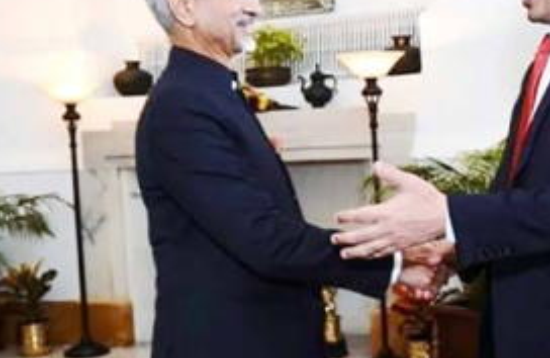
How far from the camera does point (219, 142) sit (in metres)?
1.91

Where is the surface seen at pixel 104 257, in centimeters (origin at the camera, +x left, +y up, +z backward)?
(99, -46, -653)

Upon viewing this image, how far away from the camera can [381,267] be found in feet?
6.66

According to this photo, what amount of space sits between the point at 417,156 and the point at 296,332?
3.65 metres

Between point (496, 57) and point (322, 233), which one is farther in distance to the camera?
point (496, 57)

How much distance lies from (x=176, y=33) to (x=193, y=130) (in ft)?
0.76

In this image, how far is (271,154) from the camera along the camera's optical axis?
2049mm

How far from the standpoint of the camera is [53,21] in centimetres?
659

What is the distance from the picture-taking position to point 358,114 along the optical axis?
5.62m

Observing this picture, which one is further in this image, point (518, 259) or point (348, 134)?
point (348, 134)

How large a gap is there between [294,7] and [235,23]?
4.38 metres

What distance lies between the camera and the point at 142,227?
643 centimetres

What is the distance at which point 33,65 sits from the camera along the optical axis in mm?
6601

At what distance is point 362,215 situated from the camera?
1943 mm

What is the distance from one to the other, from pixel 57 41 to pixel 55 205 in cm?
96

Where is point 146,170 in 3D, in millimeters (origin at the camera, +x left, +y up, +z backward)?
(227, 14, -1991)

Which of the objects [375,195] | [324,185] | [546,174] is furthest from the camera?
[324,185]

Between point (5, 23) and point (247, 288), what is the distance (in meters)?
5.07

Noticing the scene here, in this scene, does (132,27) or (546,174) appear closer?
(546,174)

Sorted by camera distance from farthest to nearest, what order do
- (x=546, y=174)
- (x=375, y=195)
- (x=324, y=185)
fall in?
(x=324, y=185) → (x=375, y=195) → (x=546, y=174)

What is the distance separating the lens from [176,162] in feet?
6.27

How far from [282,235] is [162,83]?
35cm

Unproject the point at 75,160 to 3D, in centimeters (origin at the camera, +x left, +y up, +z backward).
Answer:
(108, 10, -611)
